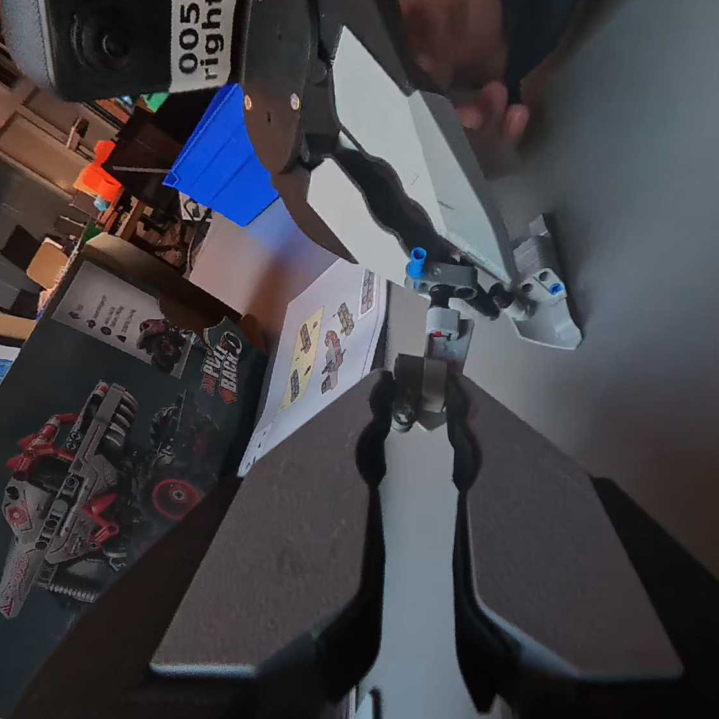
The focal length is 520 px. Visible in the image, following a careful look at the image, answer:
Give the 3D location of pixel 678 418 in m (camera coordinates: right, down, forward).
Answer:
(0.095, 0.018, 0.141)

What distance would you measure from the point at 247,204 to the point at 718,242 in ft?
1.988

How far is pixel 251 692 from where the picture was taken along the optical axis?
0.196 feet

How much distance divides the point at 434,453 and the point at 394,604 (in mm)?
64

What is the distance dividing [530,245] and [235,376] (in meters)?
0.252

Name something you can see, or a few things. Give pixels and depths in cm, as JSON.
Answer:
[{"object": "booklet", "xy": [321, 357], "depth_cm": 35.3}, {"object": "blue pin", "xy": [414, 265], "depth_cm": 17.3}, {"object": "small grey Lego pin assembly", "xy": [442, 307], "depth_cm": 16.5}]

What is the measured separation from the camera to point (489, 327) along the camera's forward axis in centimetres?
23.2

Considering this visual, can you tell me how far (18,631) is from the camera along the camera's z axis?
0.237m

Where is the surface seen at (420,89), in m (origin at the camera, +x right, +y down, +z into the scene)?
(0.021, -0.080, 0.170)

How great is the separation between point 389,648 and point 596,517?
13.4 cm

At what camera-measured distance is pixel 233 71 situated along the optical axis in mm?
247

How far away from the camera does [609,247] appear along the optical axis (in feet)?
0.652

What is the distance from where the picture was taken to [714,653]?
0.184ft

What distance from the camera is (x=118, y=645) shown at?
0.066 meters

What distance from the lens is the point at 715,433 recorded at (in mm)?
131
